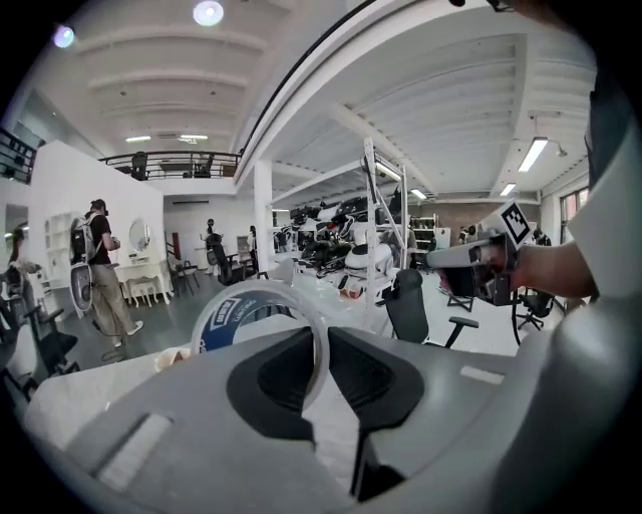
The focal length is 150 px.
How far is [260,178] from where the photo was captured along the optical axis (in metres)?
2.346

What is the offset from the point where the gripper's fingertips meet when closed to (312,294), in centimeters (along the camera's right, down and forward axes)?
(-11.5, 48.7, 185.8)

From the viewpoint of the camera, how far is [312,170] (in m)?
3.498

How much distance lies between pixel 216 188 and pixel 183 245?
203.9 centimetres

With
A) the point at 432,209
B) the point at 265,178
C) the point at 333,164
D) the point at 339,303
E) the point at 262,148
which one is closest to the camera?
the point at 339,303

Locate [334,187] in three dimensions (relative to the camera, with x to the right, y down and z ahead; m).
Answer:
(0.149, -0.715, 1.534)

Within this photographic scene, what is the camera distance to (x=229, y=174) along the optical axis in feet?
13.710

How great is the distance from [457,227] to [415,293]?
195.36 inches

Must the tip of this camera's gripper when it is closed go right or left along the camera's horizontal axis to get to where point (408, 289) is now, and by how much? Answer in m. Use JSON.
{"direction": "right", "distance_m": 0.643}

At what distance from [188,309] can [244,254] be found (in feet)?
11.351

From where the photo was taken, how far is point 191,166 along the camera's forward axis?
3.324 metres

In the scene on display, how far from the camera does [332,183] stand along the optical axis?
4.493ft

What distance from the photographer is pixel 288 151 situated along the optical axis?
8.262ft

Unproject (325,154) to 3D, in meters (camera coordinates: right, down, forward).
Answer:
(0.099, -1.992, 2.692)

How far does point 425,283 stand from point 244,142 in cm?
814.7

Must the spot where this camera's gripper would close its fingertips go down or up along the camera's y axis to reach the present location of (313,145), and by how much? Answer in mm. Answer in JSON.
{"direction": "up", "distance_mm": 1983}

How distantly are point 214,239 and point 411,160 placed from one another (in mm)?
4080

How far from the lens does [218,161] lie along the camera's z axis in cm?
403.5

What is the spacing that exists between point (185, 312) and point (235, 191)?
12.274 feet

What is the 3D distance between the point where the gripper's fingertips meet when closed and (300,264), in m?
1.545

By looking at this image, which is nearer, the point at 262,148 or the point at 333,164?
the point at 262,148

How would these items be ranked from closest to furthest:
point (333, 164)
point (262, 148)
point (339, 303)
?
point (339, 303), point (262, 148), point (333, 164)

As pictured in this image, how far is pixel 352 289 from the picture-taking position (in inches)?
41.40

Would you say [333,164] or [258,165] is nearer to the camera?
[258,165]

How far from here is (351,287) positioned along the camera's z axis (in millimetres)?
1066

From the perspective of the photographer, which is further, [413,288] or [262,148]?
[262,148]

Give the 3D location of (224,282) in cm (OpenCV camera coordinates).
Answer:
(-155.1, 46.1, 217.8)
